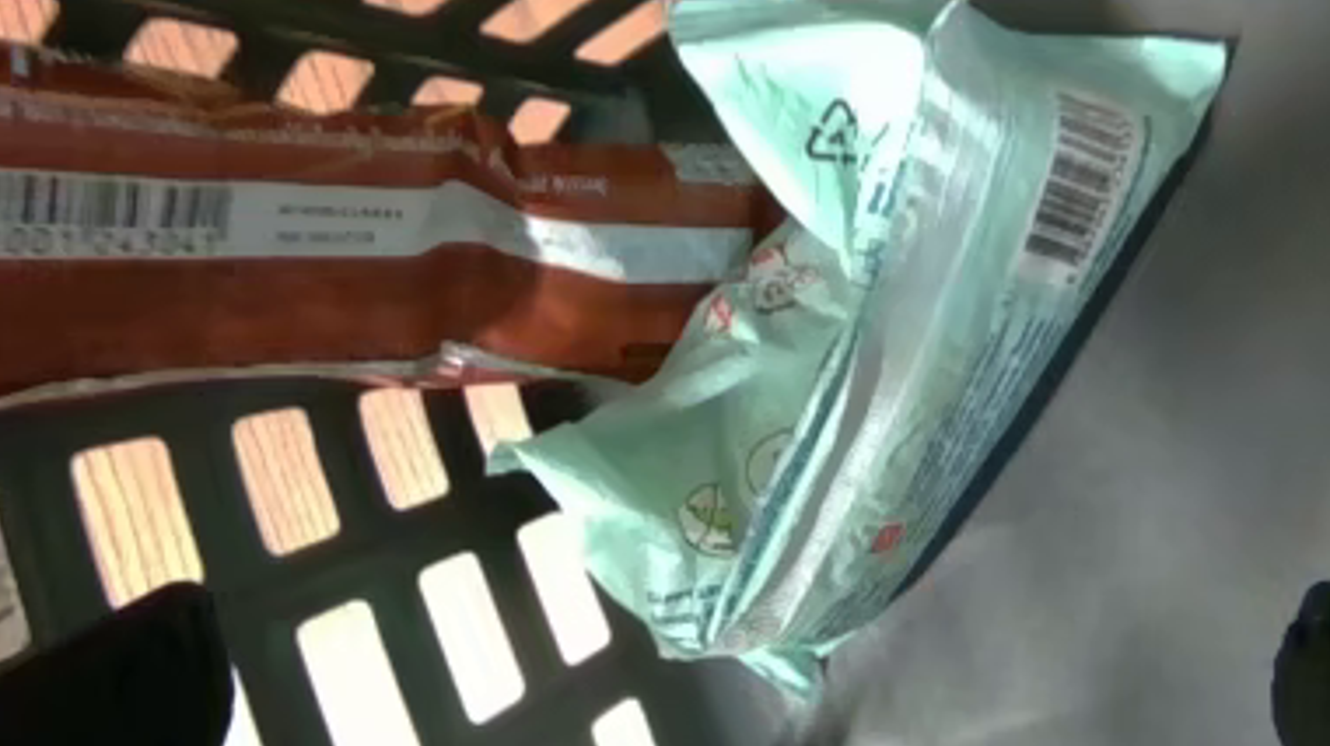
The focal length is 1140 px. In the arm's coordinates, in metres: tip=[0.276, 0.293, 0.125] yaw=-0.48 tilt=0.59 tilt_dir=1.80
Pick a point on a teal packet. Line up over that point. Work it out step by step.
Teal packet: at (960, 148)
Spot straight below the gripper: (952, 465)
Gap right in the image: about 0.004 m
Gap up in the image: about 0.045 m
Image right, in the arm's axes = (cos(yaw), sin(yaw)) = (cos(-0.48), sin(-0.48)) = (0.887, -0.462)
Image up, in the arm's axes = (-sin(yaw), cos(yaw)) = (0.462, 0.887)
Move = gap right * image right + gap up * image up = 0.004 * (0.887, -0.462) + 0.045 * (0.462, 0.887) = (0.024, 0.038) m
Goal = tip + move = (0.276, 0.293) + (0.024, 0.038) = (0.300, 0.331) m
Distance to move = sqrt(0.024^2 + 0.038^2) = 0.045 m
Lined up already (within 0.02 m)? 0.045 >= 0.02, so no
